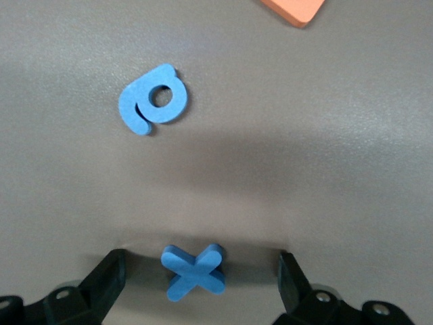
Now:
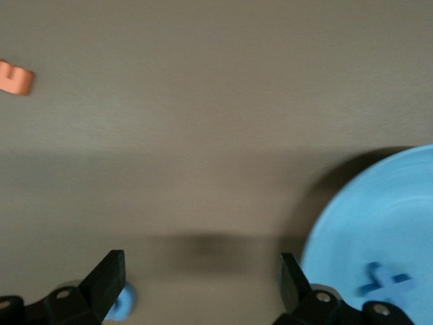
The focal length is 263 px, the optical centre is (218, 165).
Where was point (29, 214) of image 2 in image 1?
[267, 221]
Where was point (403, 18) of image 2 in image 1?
out of view
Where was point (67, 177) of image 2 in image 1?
[339, 179]
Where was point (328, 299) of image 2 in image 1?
on the gripper
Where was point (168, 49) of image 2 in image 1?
out of view
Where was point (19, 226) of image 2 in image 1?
[248, 235]
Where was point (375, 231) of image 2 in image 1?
out of view
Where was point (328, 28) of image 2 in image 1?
out of view
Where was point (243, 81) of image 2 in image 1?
out of view
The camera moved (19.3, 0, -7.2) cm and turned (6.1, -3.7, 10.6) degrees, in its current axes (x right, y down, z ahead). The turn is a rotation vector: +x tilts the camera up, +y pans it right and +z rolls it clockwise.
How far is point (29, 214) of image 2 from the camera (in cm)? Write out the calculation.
Match in image 1: (267, 221)
Lens distortion: small
Without the rotation = (267, 221) rotated by (-6.1, 3.7, -10.6) degrees = (299, 240)
Shift in x = 299 - 29 = 270 px
Pixels from centre = 299 - 218 = 81 px
Depth = (focal length · move right - pixels from centre · move ahead) / shift = (263 · 19.3 - 81 · (-7.2)) / 270 = (5075.9 - (-583.2)) / 270 = 5659.1 / 270 = 21.0 cm
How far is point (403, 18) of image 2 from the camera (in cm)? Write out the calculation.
Match in image 1: out of view, so can't triangulate
Depth ≈ 19.1 cm
